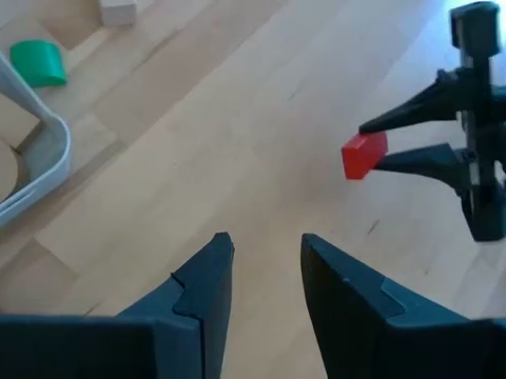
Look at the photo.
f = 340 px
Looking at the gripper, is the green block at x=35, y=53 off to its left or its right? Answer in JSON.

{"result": "left"}

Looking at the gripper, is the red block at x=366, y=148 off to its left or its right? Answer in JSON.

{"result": "right"}

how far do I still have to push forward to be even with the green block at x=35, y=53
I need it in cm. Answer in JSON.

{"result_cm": 19.1}

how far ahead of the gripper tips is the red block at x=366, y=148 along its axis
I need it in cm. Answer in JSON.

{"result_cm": 19.2}

